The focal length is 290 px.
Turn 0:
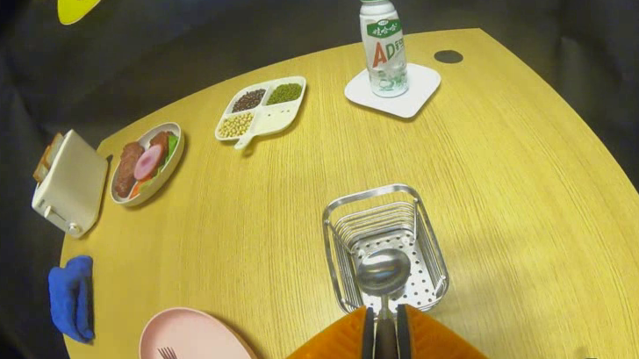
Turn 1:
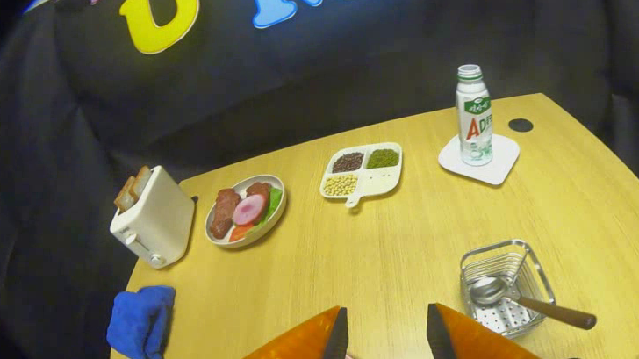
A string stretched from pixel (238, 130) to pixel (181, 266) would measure 0.432 m.
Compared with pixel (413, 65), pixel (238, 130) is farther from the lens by 0.179 m.
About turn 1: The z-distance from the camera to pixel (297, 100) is 0.693 m.
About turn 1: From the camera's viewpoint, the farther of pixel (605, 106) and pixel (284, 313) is pixel (605, 106).
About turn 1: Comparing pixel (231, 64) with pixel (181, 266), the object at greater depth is pixel (231, 64).
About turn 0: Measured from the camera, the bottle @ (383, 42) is 0.329 m away.
